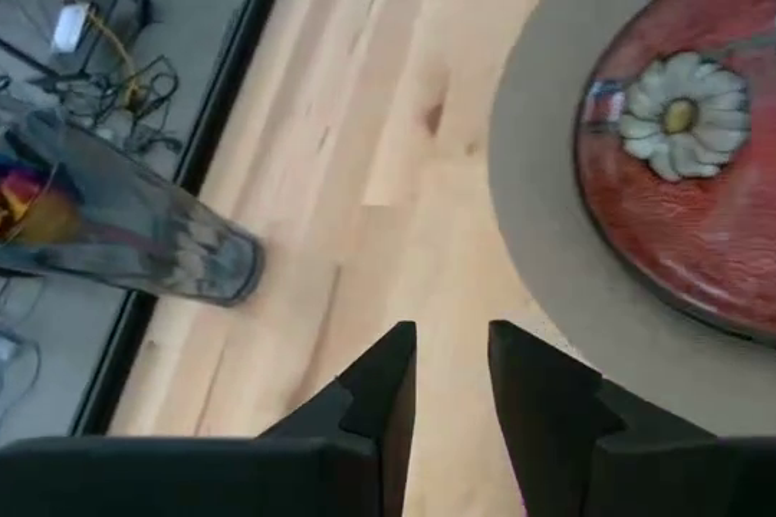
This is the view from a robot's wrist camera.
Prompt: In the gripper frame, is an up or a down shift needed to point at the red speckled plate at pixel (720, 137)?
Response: Go up.

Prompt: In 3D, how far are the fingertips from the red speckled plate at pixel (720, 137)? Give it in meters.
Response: Looks like 0.206 m.

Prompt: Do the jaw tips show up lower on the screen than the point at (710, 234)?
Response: Yes.

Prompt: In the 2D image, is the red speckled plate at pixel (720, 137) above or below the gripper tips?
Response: In the 2D image, the red speckled plate at pixel (720, 137) is above the gripper tips.

